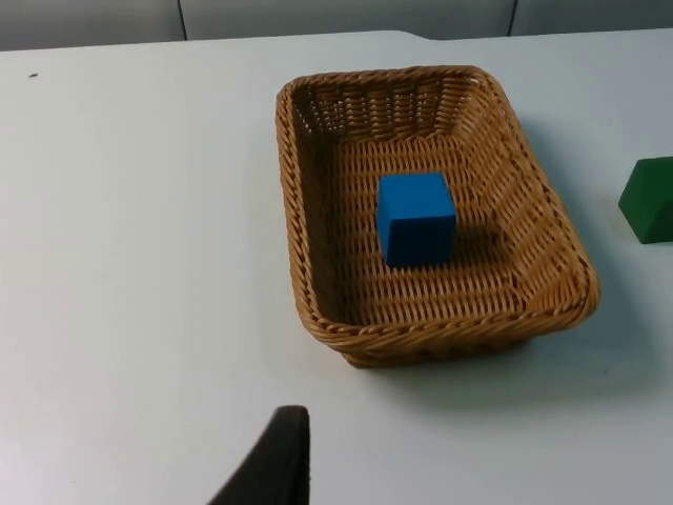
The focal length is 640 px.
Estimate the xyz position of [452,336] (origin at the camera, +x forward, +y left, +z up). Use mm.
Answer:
(399, -70, -45)

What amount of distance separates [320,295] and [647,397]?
0.235 meters

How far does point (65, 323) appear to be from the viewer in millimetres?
491

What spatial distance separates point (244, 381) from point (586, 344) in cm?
24.9

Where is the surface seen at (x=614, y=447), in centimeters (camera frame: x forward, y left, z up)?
(42.2, -17.8, -11.9)

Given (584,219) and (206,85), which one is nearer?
(584,219)

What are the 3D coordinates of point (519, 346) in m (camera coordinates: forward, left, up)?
(0.473, -0.131, -0.060)

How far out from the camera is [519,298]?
0.489 m

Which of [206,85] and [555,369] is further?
[206,85]

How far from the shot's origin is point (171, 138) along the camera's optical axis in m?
0.639

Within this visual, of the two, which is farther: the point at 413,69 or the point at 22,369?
the point at 413,69

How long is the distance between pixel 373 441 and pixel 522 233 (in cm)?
19.9

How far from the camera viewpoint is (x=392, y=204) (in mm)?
480

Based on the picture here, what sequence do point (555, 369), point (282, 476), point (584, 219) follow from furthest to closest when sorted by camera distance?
point (584, 219) → point (555, 369) → point (282, 476)

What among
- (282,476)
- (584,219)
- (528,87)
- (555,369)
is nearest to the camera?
(282,476)

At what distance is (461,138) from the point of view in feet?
2.006

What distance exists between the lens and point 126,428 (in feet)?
1.423

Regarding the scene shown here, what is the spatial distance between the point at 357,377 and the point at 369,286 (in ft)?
0.251

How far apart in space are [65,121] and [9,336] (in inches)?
10.44

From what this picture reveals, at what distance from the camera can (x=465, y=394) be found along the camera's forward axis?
1.472ft

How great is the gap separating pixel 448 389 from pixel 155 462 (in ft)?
0.660

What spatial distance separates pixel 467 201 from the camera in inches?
22.18

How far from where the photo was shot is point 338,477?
410mm
